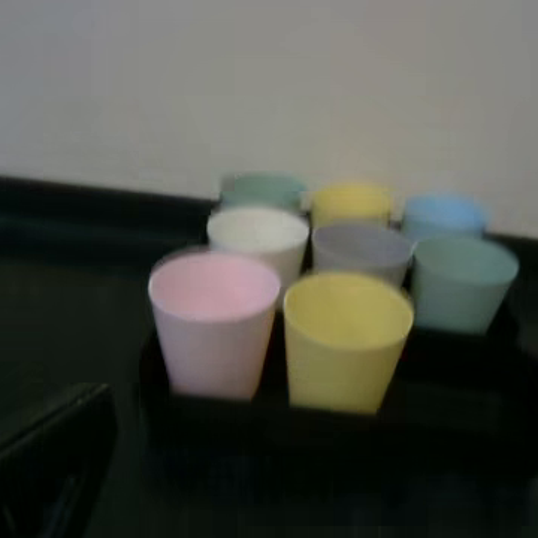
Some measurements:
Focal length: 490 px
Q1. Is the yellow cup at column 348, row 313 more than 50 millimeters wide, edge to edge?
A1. yes

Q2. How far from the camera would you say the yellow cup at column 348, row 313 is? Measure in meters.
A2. Its depth is about 0.337 meters.

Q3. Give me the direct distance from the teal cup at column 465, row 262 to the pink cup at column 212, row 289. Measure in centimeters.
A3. That's roughly 21.8 centimeters.

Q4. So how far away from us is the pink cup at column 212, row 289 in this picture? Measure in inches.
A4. 12.9 inches or so.

